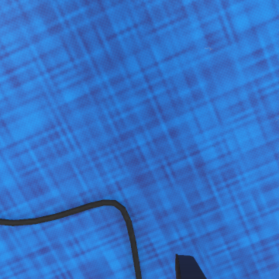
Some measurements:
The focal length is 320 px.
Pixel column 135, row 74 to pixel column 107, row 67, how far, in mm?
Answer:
~17 mm
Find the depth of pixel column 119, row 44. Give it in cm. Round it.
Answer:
~19 cm
